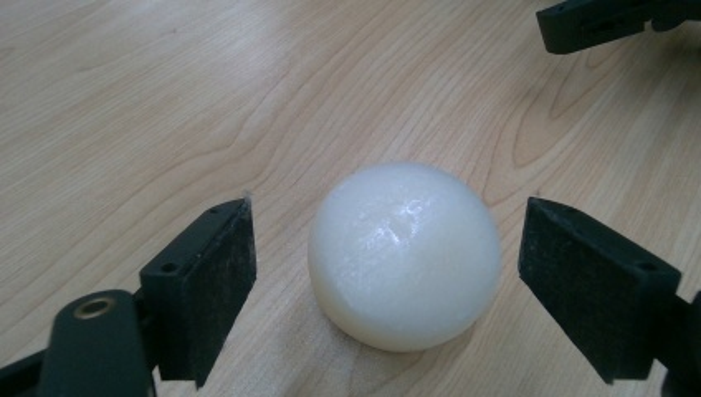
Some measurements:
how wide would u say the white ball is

62 mm

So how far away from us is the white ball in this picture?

114 mm

